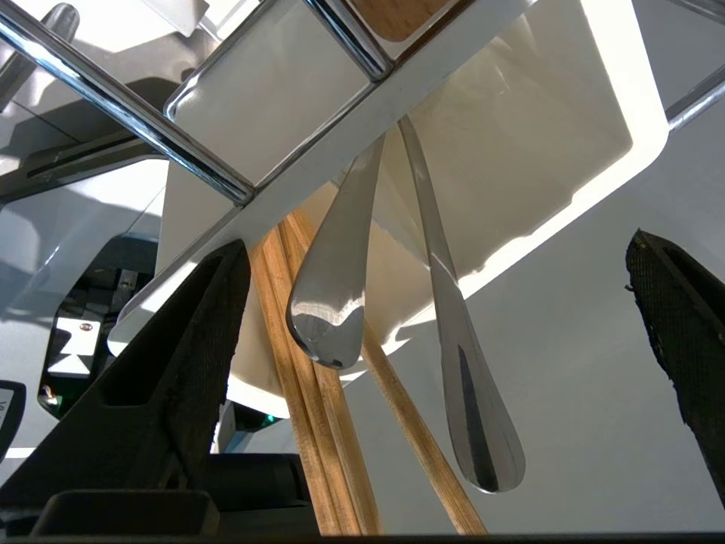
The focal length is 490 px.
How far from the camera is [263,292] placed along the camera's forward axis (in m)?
0.194

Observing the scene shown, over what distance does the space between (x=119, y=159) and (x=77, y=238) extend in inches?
3.71

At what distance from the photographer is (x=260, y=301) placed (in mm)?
194

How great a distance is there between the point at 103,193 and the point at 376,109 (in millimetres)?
430

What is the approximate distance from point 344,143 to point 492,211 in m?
0.067

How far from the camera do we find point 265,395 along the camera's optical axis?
0.177 m

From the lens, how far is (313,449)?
168 millimetres

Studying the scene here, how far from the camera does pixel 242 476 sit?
456 millimetres

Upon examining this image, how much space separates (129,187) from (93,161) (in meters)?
0.039

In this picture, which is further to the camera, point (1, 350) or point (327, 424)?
point (1, 350)

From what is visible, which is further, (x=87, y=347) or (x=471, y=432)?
(x=87, y=347)

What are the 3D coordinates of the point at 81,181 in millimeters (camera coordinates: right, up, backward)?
(-253, 81, -462)

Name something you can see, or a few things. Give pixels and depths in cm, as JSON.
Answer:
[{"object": "chopsticks", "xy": [308, 392], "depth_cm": 17.3}, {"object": "white cutlery cup", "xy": [563, 159], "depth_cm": 15.4}]

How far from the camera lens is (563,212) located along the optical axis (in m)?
0.151

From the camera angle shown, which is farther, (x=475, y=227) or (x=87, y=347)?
(x=87, y=347)

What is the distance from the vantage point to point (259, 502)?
0.428 metres

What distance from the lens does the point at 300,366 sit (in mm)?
179

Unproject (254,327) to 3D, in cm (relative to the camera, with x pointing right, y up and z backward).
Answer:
(-4.0, -2.1, -18.8)
